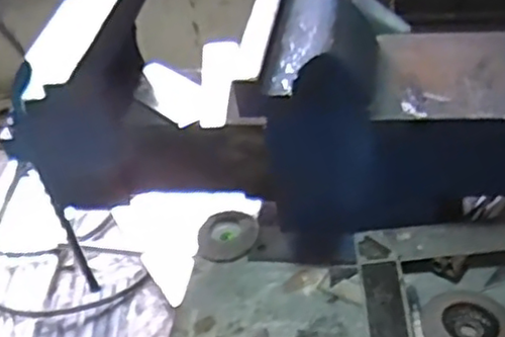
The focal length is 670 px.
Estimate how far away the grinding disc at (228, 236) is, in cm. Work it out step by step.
Edges: (197, 236), (258, 236)
Physical size ≈ 7.2 cm
Size in the image = 258 - 197 = 61 px
Depth = focal length * physical size / size in the image = 670 * 7.2 / 61 = 79.1 cm
